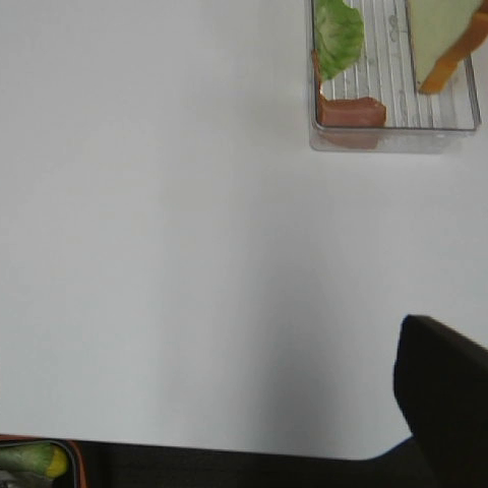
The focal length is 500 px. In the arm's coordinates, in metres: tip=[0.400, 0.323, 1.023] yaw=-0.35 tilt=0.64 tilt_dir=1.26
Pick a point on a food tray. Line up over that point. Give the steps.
Food tray: pixel (450, 114)
Going straight down, the gripper lands at: (196, 362)
Offset right in the picture ≈ 0.231 m
Offset up in the picture ≈ 0.223 m
Picture right, in the arm's axes = (cos(yaw), sin(yaw)) = (cos(-0.35), sin(-0.35)) = (0.939, -0.343)
Picture up, in the arm's axes = (-sin(yaw), cos(yaw)) = (0.343, 0.939)
Move = offset right * picture right + offset up * picture up = 0.231 * (0.939, -0.343) + 0.223 * (0.343, 0.939) = (0.293, 0.130) m
New position = tip + move = (0.400, 0.323) + (0.293, 0.130) = (0.693, 0.453) m
Distance to move = sqrt(0.293^2 + 0.130^2) = 0.321 m
Lined up already (within 0.02 m)? 0.321 >= 0.02, so no
